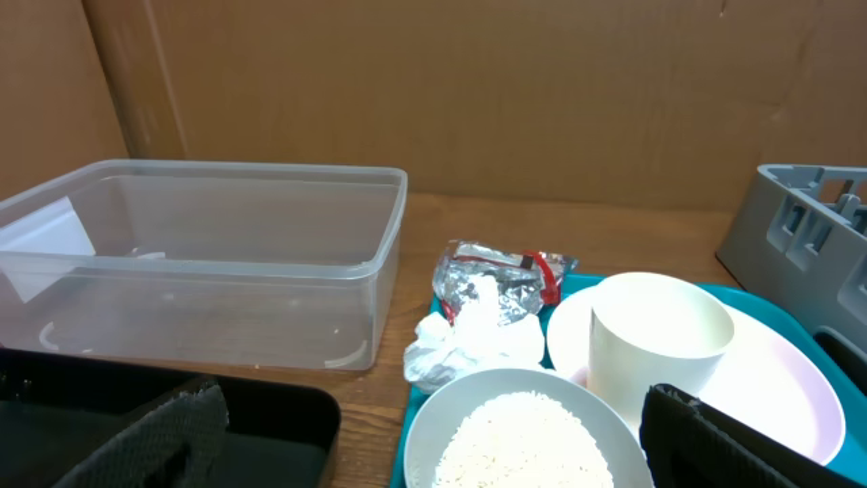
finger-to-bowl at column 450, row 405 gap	17 cm
